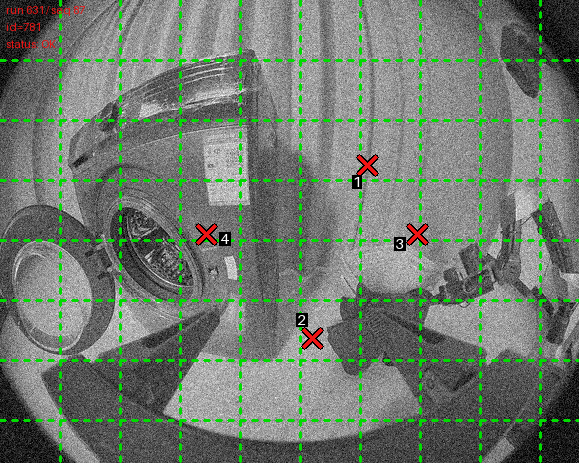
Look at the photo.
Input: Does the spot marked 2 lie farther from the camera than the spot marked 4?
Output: yes
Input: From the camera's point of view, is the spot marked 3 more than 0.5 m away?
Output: yes
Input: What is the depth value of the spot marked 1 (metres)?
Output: It's 0.693 m away.
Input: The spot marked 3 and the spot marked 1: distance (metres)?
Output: Approximately 0.617 m.
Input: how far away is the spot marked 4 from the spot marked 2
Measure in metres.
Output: Looks like 0.612 m.
